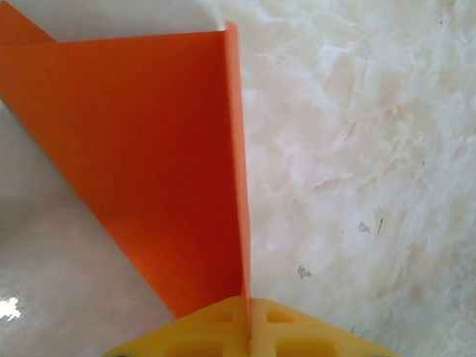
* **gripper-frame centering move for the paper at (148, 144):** Left 3.2 cm, up 2.8 cm.
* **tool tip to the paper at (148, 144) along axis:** 4.2 cm.
